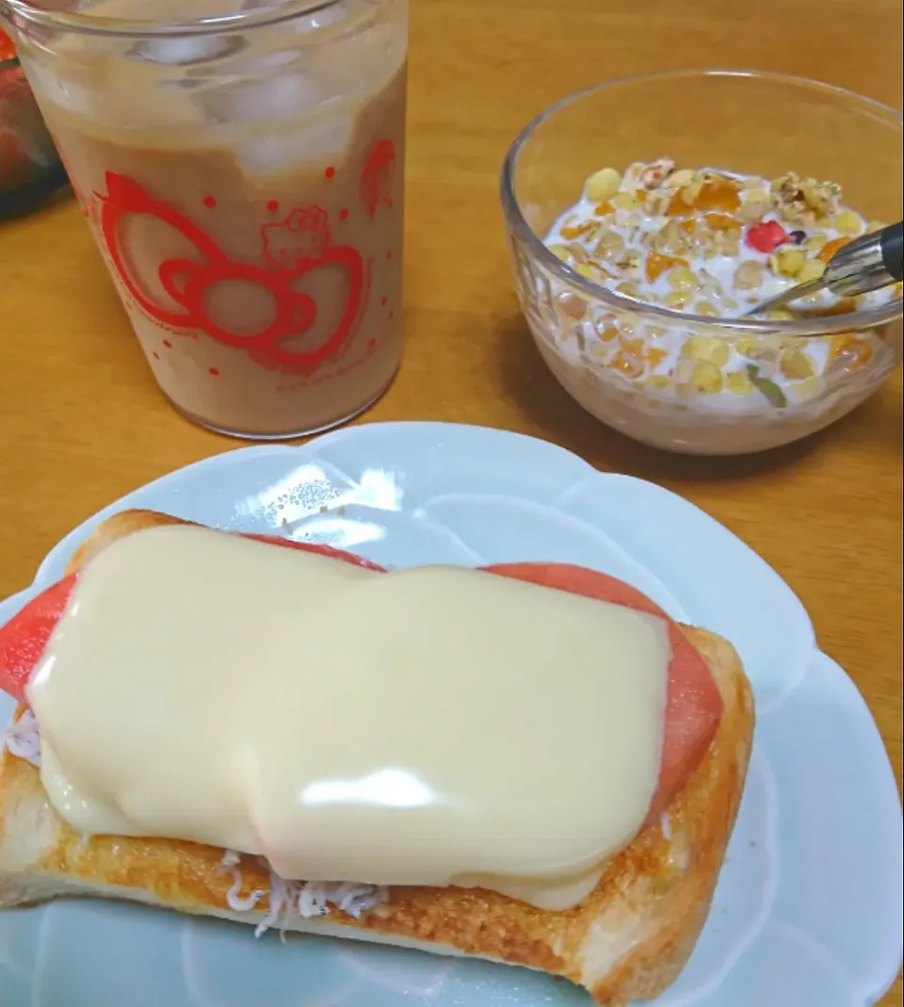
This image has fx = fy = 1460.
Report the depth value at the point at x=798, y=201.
13.7 inches

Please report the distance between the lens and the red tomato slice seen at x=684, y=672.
10.4 inches

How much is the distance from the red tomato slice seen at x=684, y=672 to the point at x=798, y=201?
5.4 inches

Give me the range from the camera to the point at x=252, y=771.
9.6 inches

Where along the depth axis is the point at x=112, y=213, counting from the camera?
11.2 inches

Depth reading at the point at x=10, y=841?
10.2 inches

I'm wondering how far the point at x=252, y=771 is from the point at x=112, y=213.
4.5 inches

